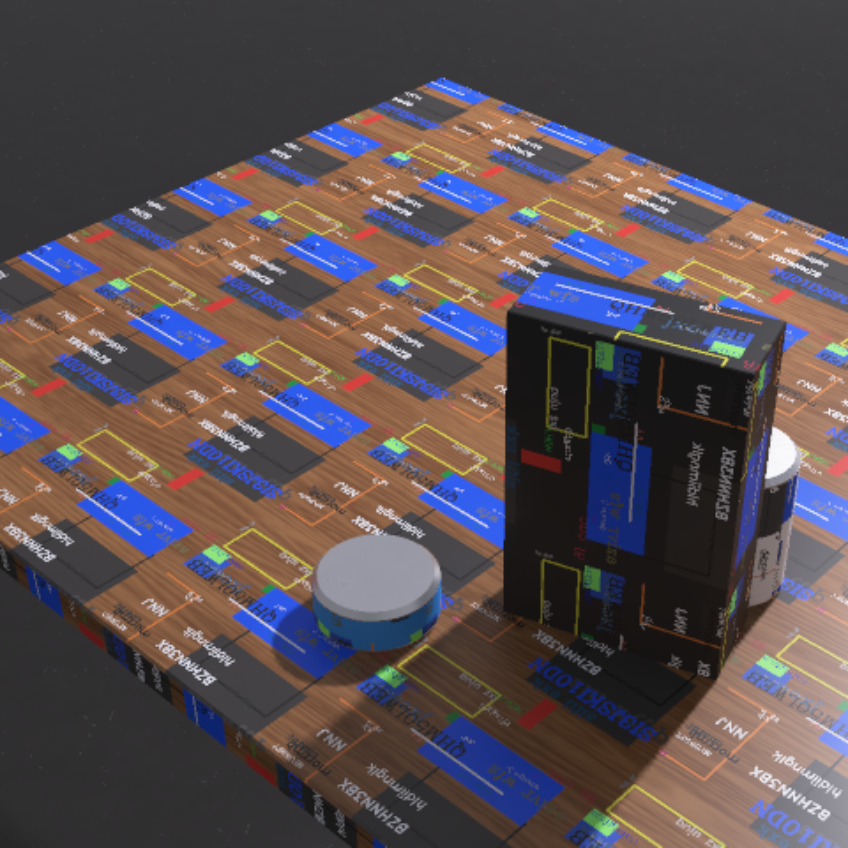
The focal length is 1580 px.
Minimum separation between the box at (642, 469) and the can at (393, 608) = 4.1 cm
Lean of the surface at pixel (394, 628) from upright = 1 degree
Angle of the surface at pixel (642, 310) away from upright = 90 degrees
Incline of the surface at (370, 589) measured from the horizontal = 0 degrees
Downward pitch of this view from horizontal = 36 degrees
